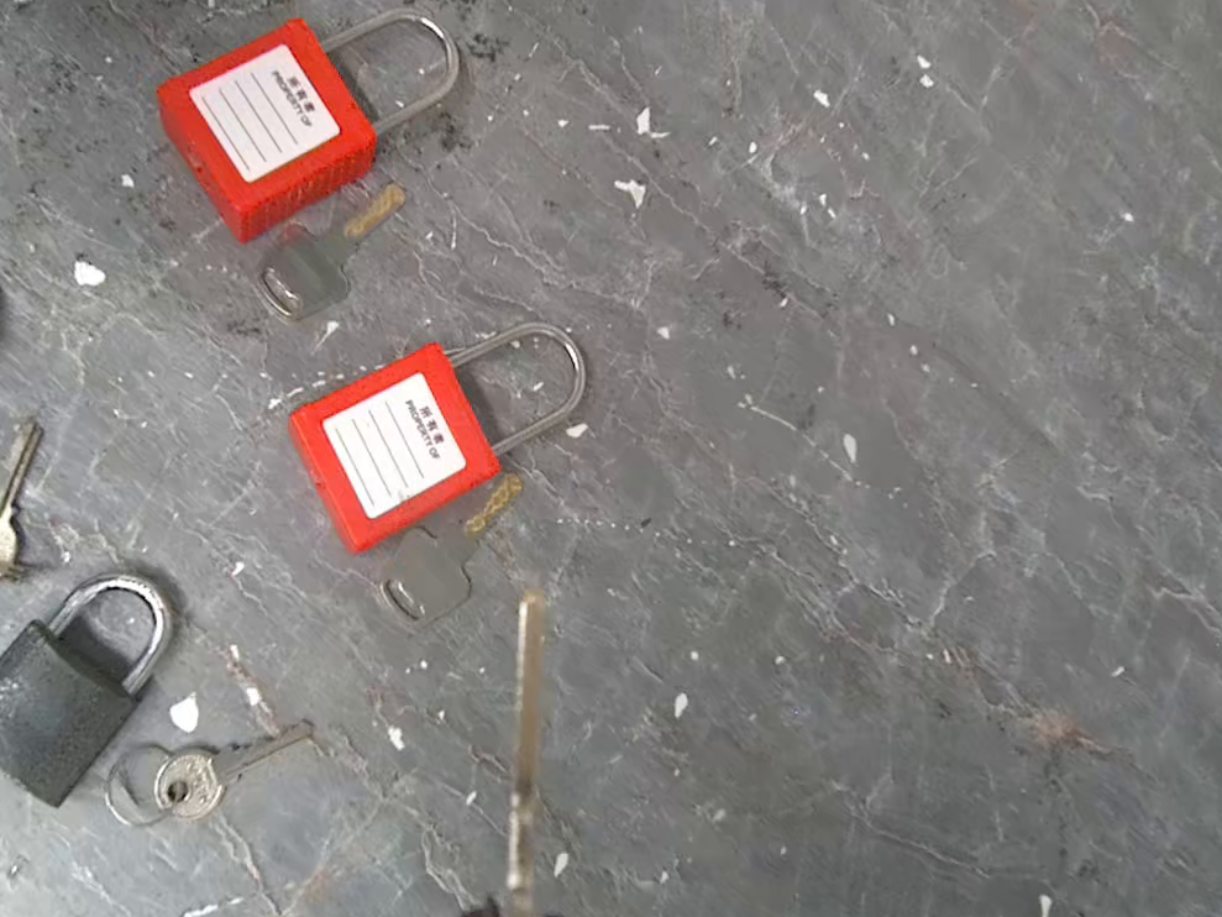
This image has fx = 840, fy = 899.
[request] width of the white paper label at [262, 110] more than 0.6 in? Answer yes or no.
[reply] Yes.
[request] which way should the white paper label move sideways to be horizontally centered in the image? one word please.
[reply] Right.
